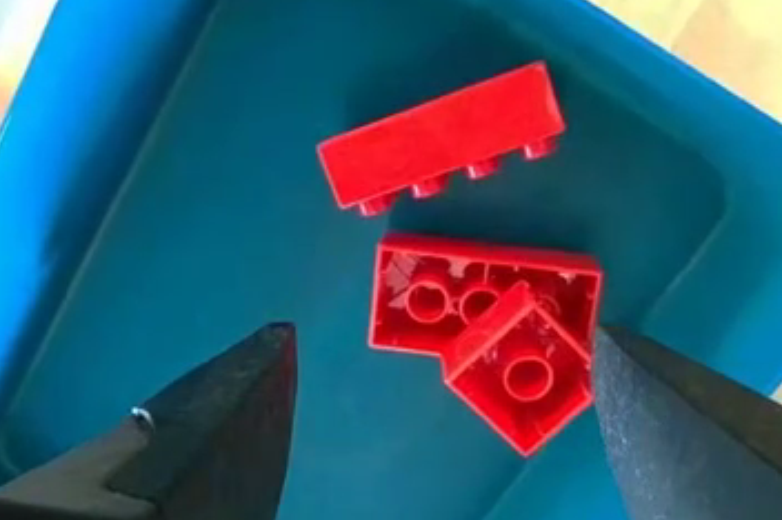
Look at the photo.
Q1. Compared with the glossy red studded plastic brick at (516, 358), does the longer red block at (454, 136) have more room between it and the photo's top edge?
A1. No.

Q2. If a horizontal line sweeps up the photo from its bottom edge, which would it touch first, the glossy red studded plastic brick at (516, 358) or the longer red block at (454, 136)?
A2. The glossy red studded plastic brick.

